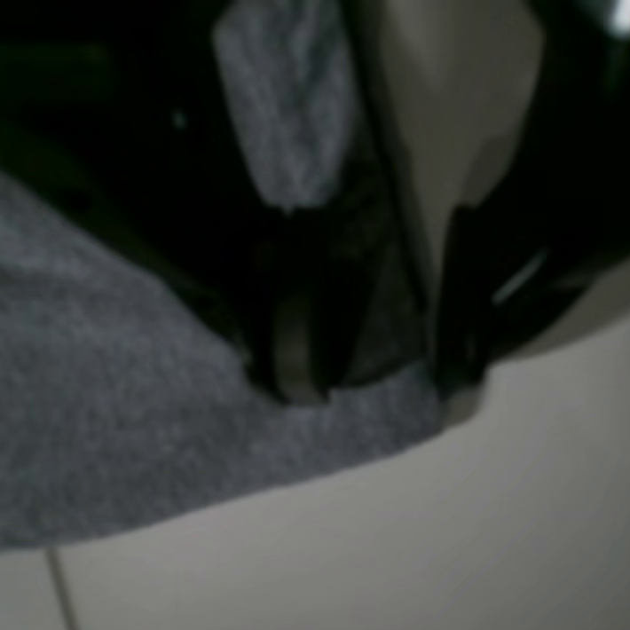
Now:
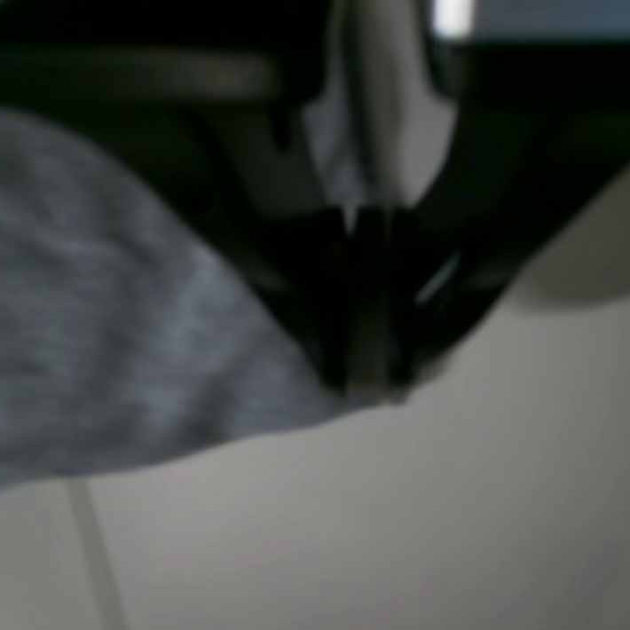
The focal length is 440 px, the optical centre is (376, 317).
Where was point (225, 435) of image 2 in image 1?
[213, 482]
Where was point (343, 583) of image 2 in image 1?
out of view
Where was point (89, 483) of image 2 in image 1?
[44, 551]
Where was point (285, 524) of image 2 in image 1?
[285, 587]
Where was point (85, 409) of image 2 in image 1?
[39, 460]
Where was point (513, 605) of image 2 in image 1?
out of view
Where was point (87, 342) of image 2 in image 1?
[42, 377]
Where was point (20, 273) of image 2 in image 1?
out of view
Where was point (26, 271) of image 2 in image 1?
out of view
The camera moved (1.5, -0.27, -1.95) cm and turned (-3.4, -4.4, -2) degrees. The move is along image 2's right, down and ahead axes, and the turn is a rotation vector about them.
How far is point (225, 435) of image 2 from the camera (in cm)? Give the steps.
Same point in image 1: (213, 482)
Lens distortion: too large to triangulate
Depth ≈ 16.7 cm
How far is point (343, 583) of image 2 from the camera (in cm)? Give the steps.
Same point in image 1: out of view, so can't triangulate
Depth ≈ 18.5 cm
